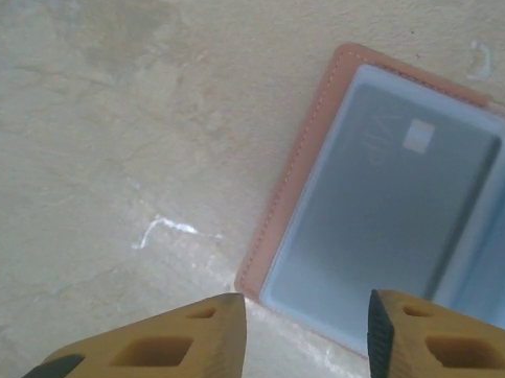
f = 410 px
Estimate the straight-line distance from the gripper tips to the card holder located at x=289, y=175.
7.1 cm

